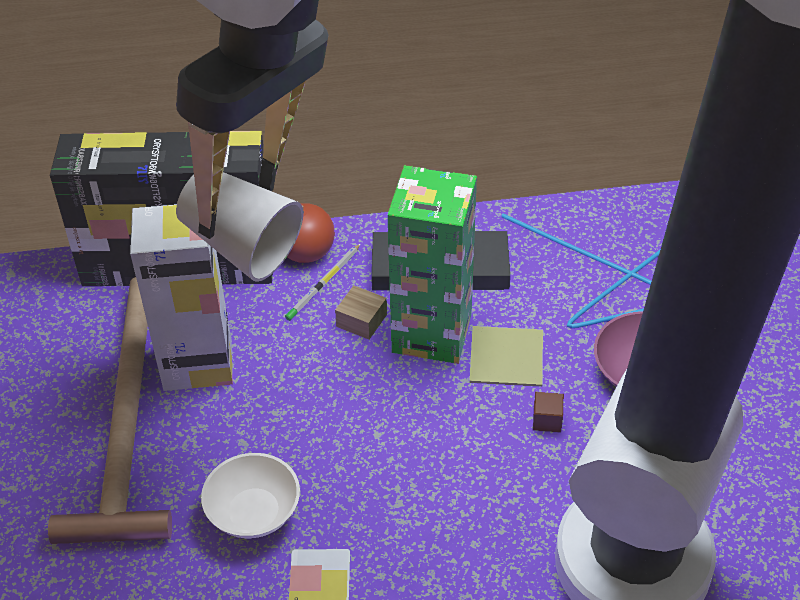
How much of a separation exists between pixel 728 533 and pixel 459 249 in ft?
1.198

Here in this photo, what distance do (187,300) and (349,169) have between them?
1369mm

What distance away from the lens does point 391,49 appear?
283.6 cm

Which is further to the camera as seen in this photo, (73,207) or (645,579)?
(73,207)

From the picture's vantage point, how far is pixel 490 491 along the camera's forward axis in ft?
4.086

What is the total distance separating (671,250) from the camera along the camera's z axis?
0.861 m

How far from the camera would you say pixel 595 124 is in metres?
2.658

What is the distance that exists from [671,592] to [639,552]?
0.207ft

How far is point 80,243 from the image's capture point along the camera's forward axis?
4.537ft

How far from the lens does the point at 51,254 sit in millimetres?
1468

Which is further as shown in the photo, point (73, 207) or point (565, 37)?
point (565, 37)

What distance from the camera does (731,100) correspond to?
2.444ft

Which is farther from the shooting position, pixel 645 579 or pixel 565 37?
pixel 565 37

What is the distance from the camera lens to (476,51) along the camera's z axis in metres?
2.827

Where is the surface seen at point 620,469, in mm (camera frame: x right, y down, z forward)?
(170, 131, 999)

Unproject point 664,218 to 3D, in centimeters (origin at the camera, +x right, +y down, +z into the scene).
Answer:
(30.4, -9.4, 149.2)

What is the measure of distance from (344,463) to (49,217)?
141.2 cm

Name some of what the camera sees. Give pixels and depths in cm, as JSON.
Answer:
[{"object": "block", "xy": [361, 312], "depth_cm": 136.6}]
